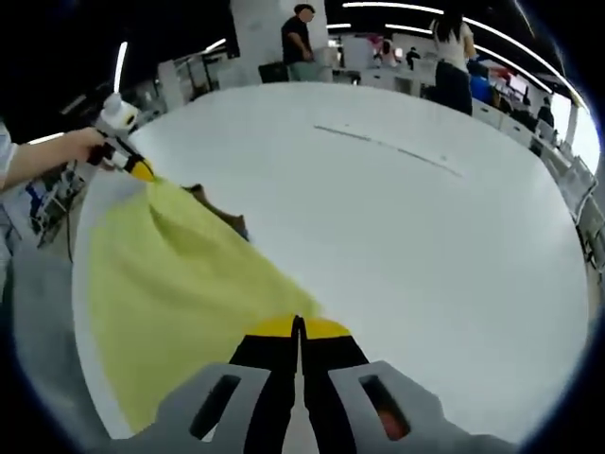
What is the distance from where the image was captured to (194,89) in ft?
12.653

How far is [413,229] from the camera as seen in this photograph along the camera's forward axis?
0.584ft

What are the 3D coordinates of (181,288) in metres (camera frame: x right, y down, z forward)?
(-0.098, 0.049, 0.140)

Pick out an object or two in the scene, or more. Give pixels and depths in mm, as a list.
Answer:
- thin pale strip (425, 160): 264 mm
- garment (170, 303): 132 mm

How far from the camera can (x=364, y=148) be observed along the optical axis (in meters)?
0.296

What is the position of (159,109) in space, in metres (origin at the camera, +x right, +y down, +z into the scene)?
(-3.731, -3.180, 3.682)

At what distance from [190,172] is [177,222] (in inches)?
6.24

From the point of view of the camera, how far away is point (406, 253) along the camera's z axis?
0.162 m

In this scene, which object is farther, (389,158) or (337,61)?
(337,61)

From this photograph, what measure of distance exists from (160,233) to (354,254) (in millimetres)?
218

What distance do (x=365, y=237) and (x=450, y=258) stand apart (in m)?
0.089

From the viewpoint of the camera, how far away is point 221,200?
9.57 inches

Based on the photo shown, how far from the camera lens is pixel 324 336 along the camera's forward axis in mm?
82

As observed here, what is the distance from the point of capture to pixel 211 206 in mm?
230

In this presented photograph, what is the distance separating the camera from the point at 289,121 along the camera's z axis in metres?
0.422

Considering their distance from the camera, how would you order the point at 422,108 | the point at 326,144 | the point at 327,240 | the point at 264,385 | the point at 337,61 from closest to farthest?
the point at 264,385
the point at 327,240
the point at 326,144
the point at 422,108
the point at 337,61

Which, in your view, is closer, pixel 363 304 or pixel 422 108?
pixel 363 304

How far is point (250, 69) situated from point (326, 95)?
2.799 meters
